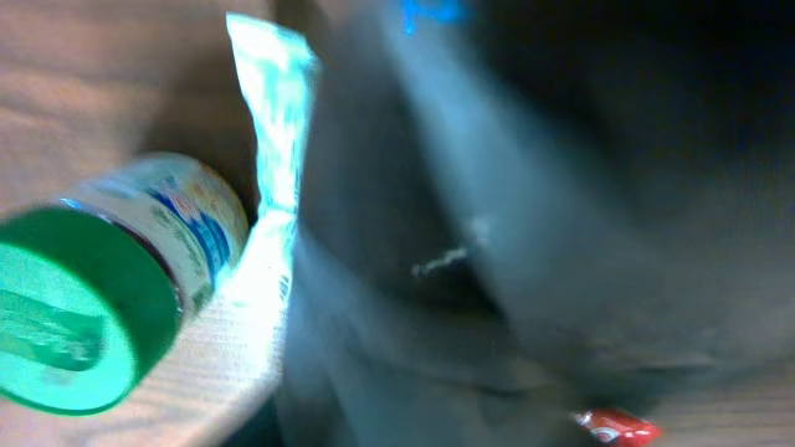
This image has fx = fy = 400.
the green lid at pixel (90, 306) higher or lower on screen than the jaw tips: higher
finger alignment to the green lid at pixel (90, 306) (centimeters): left 8.5, then up 0.4
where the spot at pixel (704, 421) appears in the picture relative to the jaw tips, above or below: below
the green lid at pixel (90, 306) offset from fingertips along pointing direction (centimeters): 1.9
